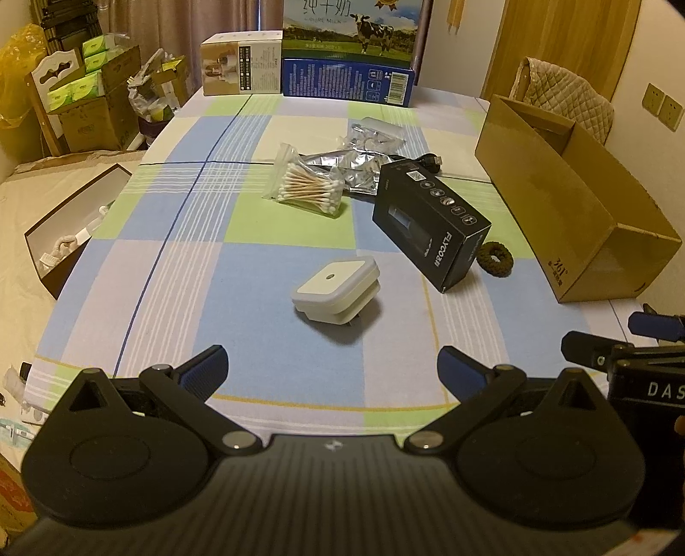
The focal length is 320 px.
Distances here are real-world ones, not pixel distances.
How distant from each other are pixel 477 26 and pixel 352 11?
1.828 ft

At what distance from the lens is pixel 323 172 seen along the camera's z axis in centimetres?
36.5

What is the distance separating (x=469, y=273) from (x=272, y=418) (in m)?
0.254

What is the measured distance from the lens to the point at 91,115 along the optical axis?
82.9 cm

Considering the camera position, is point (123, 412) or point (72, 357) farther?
point (72, 357)

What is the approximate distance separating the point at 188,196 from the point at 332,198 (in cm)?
19.4

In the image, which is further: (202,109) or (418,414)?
(202,109)

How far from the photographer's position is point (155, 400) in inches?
2.91

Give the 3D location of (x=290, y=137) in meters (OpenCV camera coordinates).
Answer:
(-0.072, -0.224, 0.497)

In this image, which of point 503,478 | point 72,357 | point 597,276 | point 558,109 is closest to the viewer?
point 503,478

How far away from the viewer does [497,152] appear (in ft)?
1.456

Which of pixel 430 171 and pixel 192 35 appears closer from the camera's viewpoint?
pixel 430 171

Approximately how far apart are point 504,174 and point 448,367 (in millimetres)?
421

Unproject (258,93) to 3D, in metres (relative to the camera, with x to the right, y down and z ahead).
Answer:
(-0.167, -0.395, 0.615)

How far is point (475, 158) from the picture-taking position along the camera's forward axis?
516 millimetres

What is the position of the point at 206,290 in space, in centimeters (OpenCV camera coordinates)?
(-12.4, 1.8, 29.5)

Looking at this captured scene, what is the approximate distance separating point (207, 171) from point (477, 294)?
0.392 meters

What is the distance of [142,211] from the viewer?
1.188 ft

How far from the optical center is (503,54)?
25.21 inches

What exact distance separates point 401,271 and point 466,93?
873mm

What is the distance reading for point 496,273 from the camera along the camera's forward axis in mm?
336

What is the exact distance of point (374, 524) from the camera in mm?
39

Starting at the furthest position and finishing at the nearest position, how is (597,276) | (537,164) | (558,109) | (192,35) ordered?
(192,35)
(558,109)
(537,164)
(597,276)
